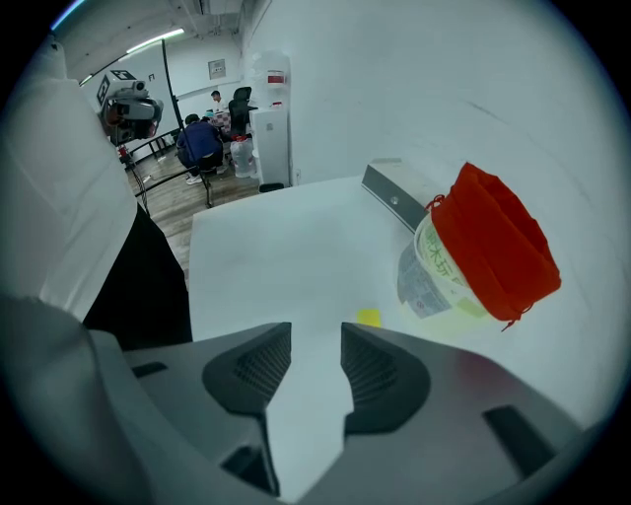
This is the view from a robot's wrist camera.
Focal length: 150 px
<question>Please report the distance between the lens and the surface at (405, 224). A rough figure will do.</question>
<answer>31 centimeters</answer>
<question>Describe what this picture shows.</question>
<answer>An open gripper faces a white table with a few objects on it, with people and office furniture in the room behind.</answer>
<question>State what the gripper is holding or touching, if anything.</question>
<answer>Nothing; the jaws are empty.</answer>
<question>is the surface at (181, 237) closer than 50 centimeters to the camera
Write 1 for yes and 0 for no.</question>
<answer>0</answer>
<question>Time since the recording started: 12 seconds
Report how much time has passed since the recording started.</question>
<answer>12 seconds have passed since the recording started.</answer>
<question>What's the 3D distance the surface at (181, 237) to the spot at (369, 319)? A rough figure will do.</question>
<answer>165 centimeters</answer>
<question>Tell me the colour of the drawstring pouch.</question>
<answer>The drawstring pouch is red-orange.</answer>
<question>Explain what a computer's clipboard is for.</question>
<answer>A clipboard temporarily stores copied or cut data so it can be pasted elsewhere.</answer>
